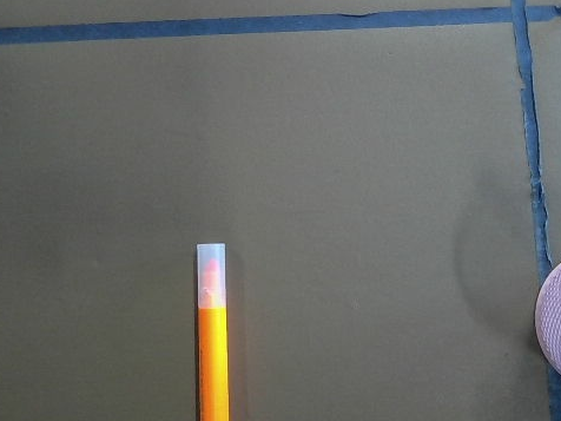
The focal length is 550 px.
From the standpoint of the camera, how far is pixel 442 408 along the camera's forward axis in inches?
12.17

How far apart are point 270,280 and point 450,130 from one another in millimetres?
139

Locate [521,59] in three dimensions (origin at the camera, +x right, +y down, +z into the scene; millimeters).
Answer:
(147, -92, 329)

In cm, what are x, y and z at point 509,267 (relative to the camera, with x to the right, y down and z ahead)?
(13.5, 3.3, 31.7)

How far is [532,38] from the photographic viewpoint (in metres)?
0.330

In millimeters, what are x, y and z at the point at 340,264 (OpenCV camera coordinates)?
(35, 31, 317)

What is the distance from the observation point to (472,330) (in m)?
0.313

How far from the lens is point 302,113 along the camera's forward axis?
0.325 meters

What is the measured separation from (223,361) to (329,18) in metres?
0.211

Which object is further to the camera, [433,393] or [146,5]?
[146,5]

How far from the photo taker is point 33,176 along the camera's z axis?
12.64 inches

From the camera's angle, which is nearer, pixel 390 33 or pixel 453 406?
pixel 453 406

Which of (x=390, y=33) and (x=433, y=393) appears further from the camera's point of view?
(x=390, y=33)

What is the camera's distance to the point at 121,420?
30.8cm

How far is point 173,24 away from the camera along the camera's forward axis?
1.083 ft

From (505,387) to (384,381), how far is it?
70mm

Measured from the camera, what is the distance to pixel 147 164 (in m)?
0.322

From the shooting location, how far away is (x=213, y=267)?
1.015 ft

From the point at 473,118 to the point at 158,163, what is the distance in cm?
18.9

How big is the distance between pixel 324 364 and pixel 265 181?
0.111 m

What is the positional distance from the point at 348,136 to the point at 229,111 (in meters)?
0.072
